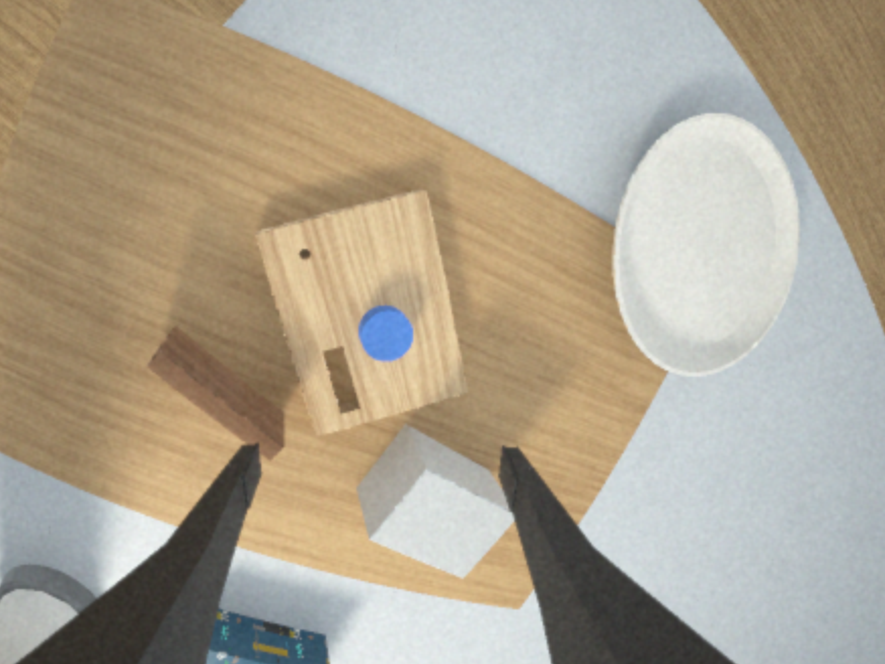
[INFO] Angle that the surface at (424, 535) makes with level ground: 0°
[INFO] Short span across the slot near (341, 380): 1.2 centimeters
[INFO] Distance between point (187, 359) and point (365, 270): 10.4 centimeters
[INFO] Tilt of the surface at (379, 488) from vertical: 0°
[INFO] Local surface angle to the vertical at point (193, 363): 1°
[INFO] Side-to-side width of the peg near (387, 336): 2.8 centimeters
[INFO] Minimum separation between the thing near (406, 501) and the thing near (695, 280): 12.7 centimeters
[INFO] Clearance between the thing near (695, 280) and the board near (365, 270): 10.4 centimeters
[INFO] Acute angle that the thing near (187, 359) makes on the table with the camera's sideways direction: 46°
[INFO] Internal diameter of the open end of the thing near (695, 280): 17.7 centimeters
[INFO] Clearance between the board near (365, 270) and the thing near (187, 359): 1.5 centimeters
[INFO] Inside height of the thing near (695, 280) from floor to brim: 1.3 centimeters
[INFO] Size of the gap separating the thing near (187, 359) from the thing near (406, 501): 6.7 centimeters
